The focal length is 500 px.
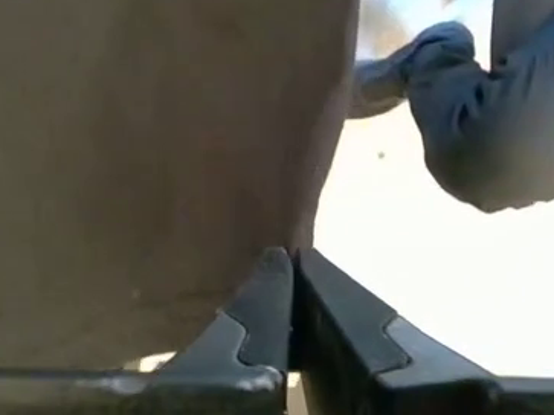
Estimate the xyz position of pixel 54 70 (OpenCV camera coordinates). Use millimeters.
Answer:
(-77, -47, 162)

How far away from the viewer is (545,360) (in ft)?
5.388

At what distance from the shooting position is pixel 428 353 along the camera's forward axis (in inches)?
2.50

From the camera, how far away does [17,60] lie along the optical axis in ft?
0.513

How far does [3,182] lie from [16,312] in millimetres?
53

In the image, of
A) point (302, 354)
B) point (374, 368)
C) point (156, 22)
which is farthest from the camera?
point (156, 22)

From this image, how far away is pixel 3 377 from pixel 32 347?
0.182m

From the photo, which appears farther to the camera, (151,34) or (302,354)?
(151,34)

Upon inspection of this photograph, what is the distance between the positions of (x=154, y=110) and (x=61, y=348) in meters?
0.105

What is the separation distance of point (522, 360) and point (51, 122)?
5.664ft

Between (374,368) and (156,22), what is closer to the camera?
(374,368)

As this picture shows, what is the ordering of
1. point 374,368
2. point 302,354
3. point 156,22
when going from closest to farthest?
point 374,368
point 302,354
point 156,22

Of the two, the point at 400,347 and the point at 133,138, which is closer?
the point at 400,347

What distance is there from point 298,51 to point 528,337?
1.633 metres

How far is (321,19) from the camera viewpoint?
194mm

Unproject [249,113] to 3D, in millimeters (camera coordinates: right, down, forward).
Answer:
(-12, -38, 196)

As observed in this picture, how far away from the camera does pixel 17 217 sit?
174 millimetres

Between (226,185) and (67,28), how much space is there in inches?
3.32

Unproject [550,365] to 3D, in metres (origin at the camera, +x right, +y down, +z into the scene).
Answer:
(0.854, 0.495, 1.658)

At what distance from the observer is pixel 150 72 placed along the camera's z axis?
0.581ft

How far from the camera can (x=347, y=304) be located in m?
0.077

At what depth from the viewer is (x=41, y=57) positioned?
0.522ft

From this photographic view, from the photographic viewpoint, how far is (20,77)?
0.159 metres
